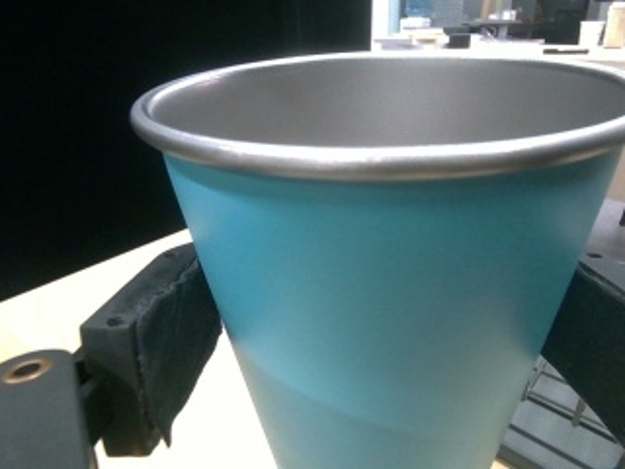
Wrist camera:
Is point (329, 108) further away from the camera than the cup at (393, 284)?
Yes
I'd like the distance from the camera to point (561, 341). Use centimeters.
8.3 centimeters
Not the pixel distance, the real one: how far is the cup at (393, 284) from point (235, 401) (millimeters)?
286 millimeters
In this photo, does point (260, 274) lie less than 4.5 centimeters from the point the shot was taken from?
No
